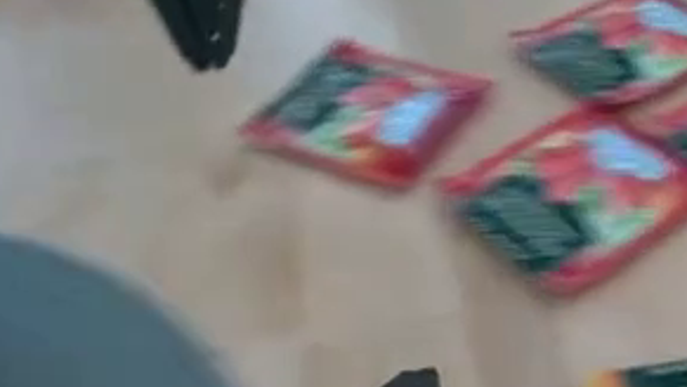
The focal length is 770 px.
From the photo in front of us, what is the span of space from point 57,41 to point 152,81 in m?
0.065

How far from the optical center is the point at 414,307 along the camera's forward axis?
0.229 m

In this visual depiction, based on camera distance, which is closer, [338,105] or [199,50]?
[199,50]

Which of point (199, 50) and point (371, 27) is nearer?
point (199, 50)

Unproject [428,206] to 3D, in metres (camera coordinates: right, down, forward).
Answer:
(0.029, 0.004, 0.258)

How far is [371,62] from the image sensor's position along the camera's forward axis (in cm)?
32.0

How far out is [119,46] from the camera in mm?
372

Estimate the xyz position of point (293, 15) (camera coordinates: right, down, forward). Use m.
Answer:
(-0.020, -0.080, 0.363)

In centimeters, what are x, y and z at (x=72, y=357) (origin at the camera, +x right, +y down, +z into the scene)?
(-7.8, 4.9, 24.3)

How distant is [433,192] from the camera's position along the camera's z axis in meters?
0.263

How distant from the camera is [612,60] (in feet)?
0.944

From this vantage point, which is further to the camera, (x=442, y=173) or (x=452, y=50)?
(x=452, y=50)

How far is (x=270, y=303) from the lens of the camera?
242mm

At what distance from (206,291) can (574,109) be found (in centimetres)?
14.3

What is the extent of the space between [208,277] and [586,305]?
120 mm

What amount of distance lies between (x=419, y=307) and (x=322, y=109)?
4.10 inches

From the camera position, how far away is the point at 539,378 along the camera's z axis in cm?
20.1

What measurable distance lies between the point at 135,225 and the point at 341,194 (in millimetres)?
71

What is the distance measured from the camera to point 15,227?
29.4 centimetres

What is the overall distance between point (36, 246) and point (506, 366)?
167 millimetres

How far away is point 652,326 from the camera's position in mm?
203
